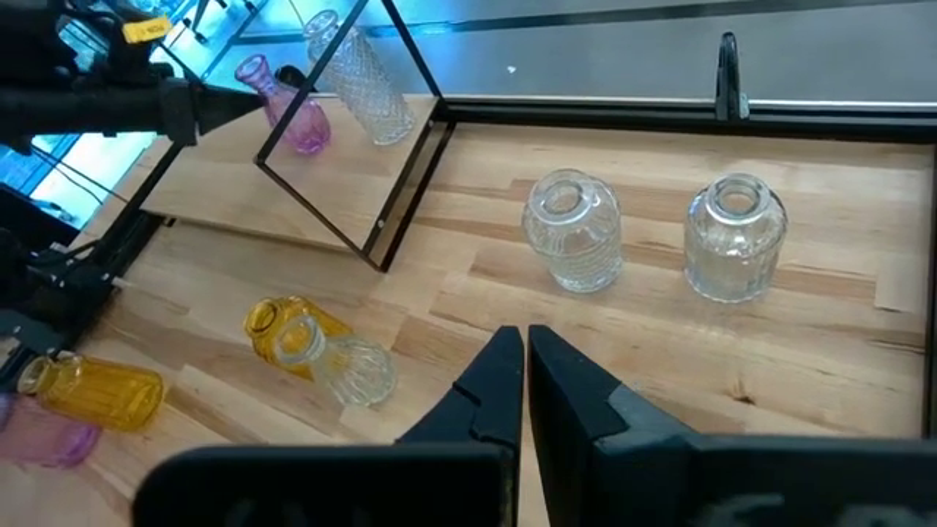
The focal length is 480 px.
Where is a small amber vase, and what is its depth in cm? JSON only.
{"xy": [103, 393], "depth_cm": 46.5}
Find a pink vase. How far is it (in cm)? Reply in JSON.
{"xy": [308, 133], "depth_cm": 51.6}
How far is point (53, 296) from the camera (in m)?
0.593
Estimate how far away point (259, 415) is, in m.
0.457
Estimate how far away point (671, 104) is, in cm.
44.3
